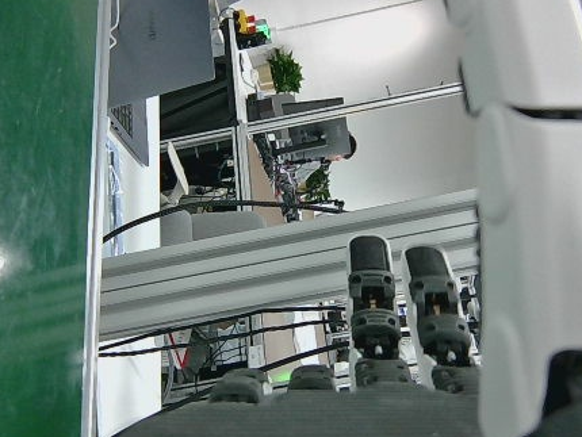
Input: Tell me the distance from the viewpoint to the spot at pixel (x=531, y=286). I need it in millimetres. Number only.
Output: 68
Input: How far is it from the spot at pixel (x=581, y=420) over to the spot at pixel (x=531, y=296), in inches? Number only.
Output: 0.5
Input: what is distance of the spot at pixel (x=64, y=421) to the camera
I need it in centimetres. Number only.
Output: 29.3
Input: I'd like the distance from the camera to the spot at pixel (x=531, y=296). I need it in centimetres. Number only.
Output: 6.8
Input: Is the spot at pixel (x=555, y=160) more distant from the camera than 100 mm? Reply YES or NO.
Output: NO
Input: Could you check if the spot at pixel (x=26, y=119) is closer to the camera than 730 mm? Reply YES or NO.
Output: YES
